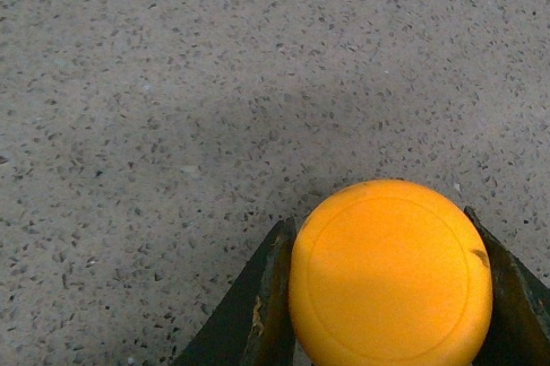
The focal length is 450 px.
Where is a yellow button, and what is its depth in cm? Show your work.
Location: (390, 286)
Edge pixels: (290, 288), (490, 288)
Apparent span = 490 - 290 = 200 px
True span ≈ 3.5 cm
Distance from the camera = focal length × true span / apparent span = 450 × 3.5 / 200 = 7.9 cm
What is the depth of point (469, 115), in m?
0.185
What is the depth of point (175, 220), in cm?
14.8
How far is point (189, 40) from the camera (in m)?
0.176
